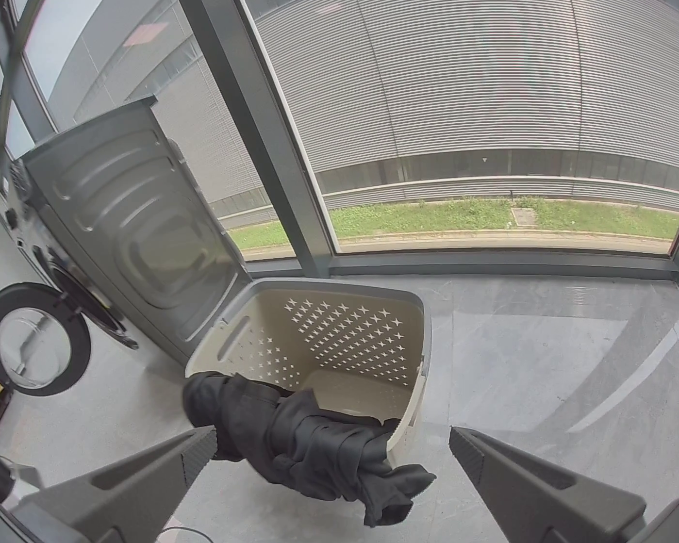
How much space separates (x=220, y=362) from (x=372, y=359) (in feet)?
1.07

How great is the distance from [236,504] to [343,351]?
1.611ft

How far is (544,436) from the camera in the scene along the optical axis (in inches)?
15.59

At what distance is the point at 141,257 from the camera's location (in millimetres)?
499

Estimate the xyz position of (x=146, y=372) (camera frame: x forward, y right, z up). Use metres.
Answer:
(0.905, -0.885, -0.444)

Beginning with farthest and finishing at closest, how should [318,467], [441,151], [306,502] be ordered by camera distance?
[441,151] → [306,502] → [318,467]

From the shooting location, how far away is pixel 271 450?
10.84 inches

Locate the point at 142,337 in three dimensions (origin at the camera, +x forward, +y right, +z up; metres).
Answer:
(0.515, -0.496, -0.154)

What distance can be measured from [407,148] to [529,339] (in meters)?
0.65

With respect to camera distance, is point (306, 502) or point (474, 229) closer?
point (306, 502)

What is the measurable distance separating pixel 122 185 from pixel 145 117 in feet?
0.67

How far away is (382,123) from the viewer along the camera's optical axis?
0.69m

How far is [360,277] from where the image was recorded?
0.99 metres

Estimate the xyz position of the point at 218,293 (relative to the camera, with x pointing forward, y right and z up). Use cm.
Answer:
(72.1, -36.9, -6.3)

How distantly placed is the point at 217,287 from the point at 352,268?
508 mm

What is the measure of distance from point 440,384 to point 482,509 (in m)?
0.31

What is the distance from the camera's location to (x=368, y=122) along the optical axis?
2.278 feet

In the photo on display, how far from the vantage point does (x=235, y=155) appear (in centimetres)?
84.8

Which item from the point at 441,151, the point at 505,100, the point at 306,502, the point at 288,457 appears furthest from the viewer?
the point at 441,151

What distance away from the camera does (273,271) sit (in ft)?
3.73

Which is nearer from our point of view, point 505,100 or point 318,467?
point 318,467

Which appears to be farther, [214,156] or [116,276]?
[214,156]

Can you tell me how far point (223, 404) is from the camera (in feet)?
1.01
